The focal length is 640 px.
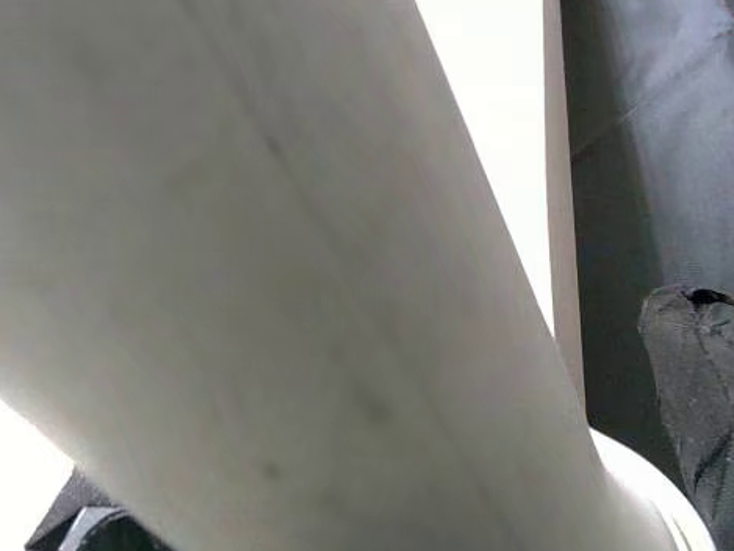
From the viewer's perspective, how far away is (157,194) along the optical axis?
0.051 metres

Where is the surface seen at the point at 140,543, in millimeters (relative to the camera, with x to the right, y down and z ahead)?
(-23, 28, 68)

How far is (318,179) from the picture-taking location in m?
0.055

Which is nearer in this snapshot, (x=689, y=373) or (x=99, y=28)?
(x=99, y=28)

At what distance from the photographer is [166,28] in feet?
0.158

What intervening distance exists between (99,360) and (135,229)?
0.055 ft

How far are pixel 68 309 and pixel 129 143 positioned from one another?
0.76 inches

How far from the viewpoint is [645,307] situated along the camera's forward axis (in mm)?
95

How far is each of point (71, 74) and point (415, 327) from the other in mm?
37

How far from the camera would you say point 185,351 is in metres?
0.056

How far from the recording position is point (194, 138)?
0.050 meters

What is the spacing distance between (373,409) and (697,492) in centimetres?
4.5

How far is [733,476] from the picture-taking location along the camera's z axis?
0.070 meters

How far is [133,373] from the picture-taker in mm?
61

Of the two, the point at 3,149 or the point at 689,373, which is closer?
the point at 3,149

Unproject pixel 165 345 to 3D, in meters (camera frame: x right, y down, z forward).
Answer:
(-0.017, 0.006, 0.056)

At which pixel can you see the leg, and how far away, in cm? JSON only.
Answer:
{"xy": [223, 198], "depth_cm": 5.2}
